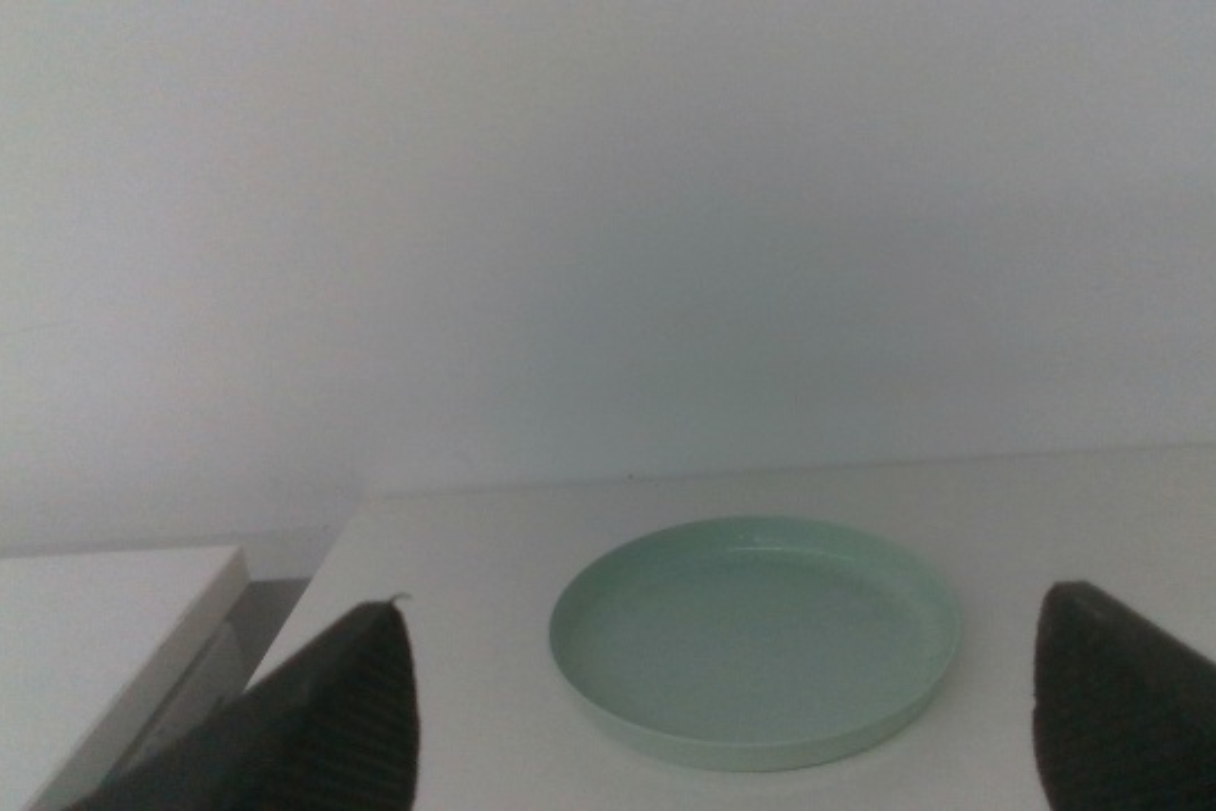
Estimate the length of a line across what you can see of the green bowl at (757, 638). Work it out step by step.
Real span ≈ 18.1 cm
Opposite edges: (550, 644), (958, 644)
Apparent span = 958 - 550 = 408 px
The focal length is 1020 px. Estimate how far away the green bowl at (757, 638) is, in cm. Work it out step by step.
Depth = focal length * real span / apparent span = 1020 * 18.1 / 408 = 45.2 cm
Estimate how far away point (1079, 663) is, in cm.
10.6
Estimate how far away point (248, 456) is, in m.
0.641
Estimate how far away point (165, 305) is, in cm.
60.2
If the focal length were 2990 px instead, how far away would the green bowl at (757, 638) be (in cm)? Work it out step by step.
Depth = focal length * real span / apparent span = 2990 * 18.1 / 408 = 132.6 cm
